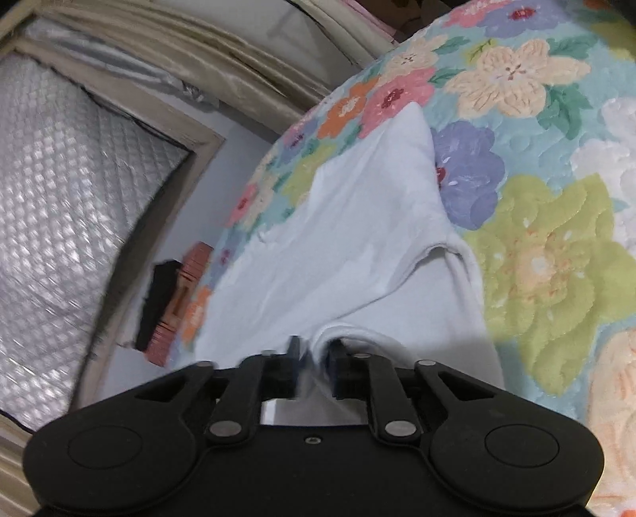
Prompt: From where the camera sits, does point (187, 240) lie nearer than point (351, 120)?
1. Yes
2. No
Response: 2.

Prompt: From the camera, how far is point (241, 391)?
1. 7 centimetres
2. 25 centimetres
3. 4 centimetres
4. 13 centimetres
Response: 1.

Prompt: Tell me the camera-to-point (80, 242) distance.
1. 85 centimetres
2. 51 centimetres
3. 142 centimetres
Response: 1.

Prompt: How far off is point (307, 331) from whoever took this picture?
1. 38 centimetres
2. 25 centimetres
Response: 2.

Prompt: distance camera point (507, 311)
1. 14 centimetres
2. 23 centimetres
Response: 1.

